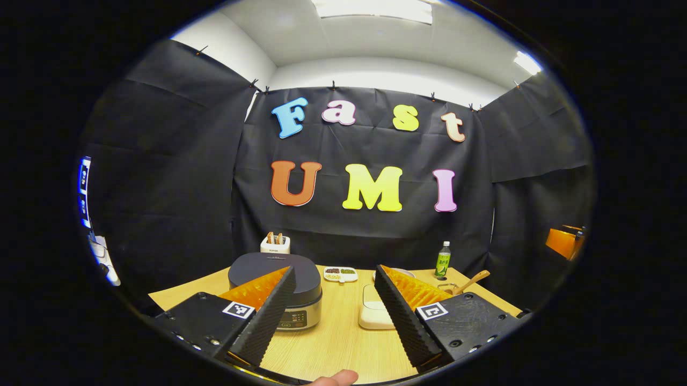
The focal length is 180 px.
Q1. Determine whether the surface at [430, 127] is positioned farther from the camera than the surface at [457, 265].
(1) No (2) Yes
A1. 2

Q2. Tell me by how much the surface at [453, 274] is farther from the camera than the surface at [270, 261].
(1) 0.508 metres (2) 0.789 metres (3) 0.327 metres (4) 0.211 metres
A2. 4

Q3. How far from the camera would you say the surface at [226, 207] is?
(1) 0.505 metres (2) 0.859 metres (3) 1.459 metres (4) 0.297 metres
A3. 2

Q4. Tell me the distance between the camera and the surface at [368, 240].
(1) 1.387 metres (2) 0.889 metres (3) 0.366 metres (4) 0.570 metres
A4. 2

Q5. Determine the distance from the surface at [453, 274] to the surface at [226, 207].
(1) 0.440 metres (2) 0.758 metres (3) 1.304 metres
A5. 3

